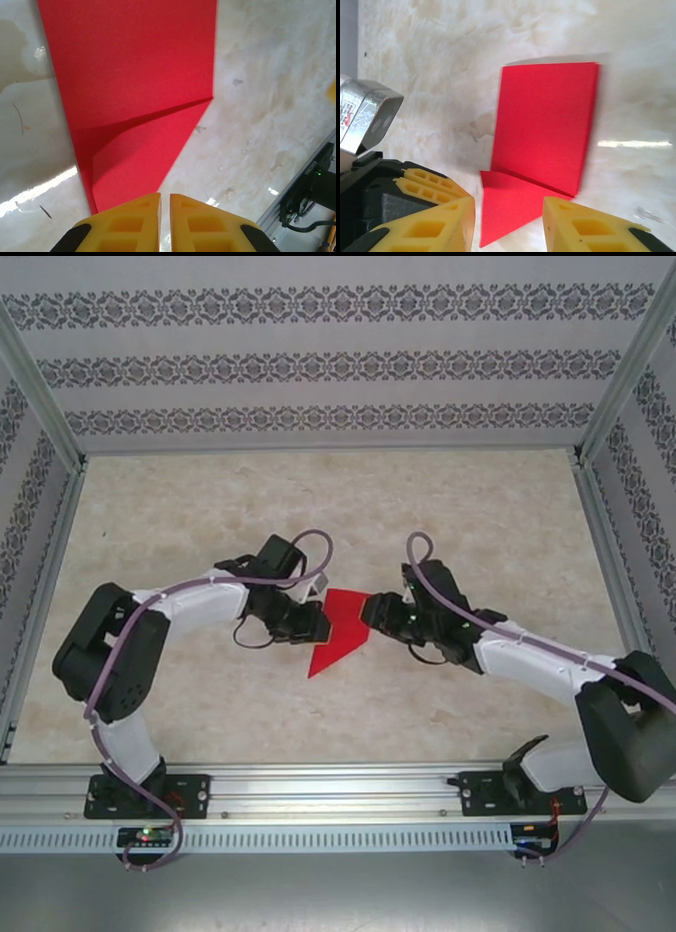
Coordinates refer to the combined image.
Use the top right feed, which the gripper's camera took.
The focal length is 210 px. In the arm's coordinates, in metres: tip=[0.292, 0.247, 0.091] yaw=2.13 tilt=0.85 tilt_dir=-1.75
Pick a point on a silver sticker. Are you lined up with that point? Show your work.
Silver sticker: at (363, 112)
Going straight down, the gripper lands at: (579, 181)
Offset right in the image ~ -0.072 m
Offset up in the image ~ 0.046 m
Image right, in the arm's axes = (cos(yaw), sin(yaw)) = (cos(2.13), sin(2.13)) = (-0.531, 0.848)
Image up, in the arm's axes = (-sin(yaw), cos(yaw)) = (-0.848, -0.531)
Move = offset right * image right + offset up * image up = -0.072 * (-0.531, 0.848) + 0.046 * (-0.848, -0.531) = (-0.001, -0.085) m
Target = tip + move = (0.292, 0.247) + (-0.001, -0.085) = (0.291, 0.162) m
Length of the move = sqrt((-0.001)**2 + (-0.085)**2) = 0.085 m
Lined up (within 0.02 m)? 0.085 >= 0.02, so no
